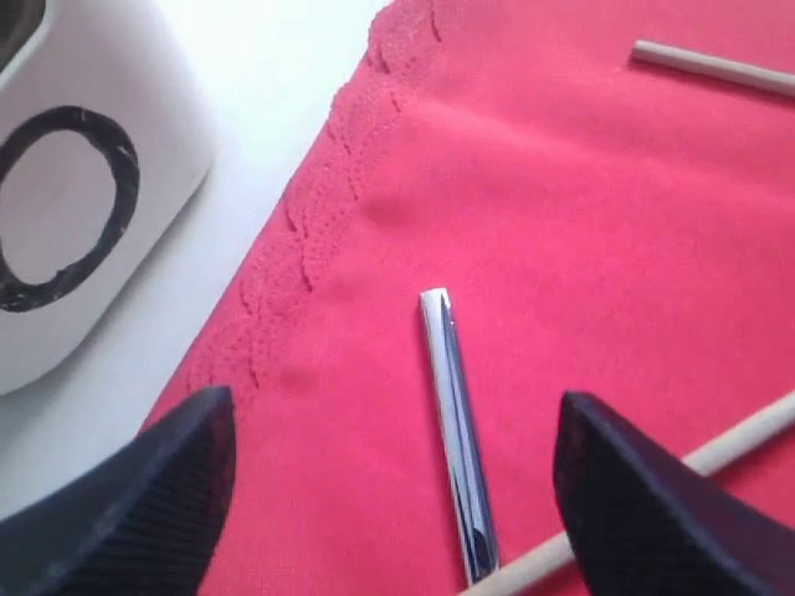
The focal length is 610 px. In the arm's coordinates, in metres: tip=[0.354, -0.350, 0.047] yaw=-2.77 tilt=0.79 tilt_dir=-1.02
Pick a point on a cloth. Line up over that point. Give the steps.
Cloth: pixel (598, 201)
Where the gripper would land: (440, 469)
Gap right in the picture ~ 0.055 m
Gap up in the picture ~ 0.085 m
Picture right, in the arm's axes = (cos(yaw), sin(yaw)) = (cos(-2.77), sin(-2.77)) = (-0.932, -0.363)
Picture up, in the arm's axes = (-sin(yaw), cos(yaw)) = (0.363, -0.932)
Move = gap right * picture right + gap up * picture up = 0.055 * (-0.932, -0.363) + 0.085 * (0.363, -0.932) = (-0.020, -0.099) m
New position = tip + move = (0.354, -0.350) + (-0.020, -0.099) = (0.334, -0.449) m
Distance to move = sqrt((-0.020)**2 + (-0.099)**2) = 0.101 m
Lined up to begin with (within 0.02 m)? 0.101 >= 0.02, so no
